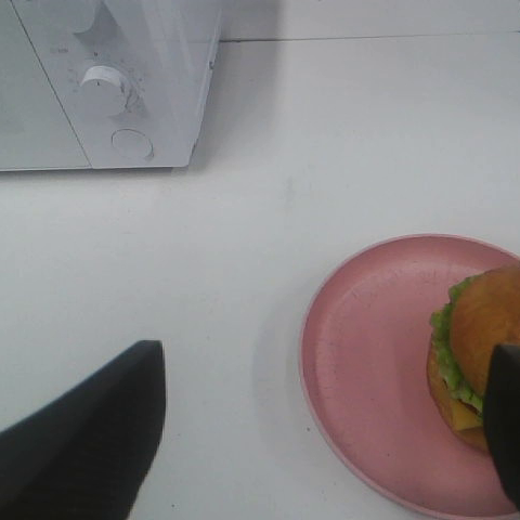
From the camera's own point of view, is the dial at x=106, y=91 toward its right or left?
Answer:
Left.
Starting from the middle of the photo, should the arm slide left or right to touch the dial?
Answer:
Left.
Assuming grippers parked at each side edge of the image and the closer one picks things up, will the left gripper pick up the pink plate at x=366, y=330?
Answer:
No.
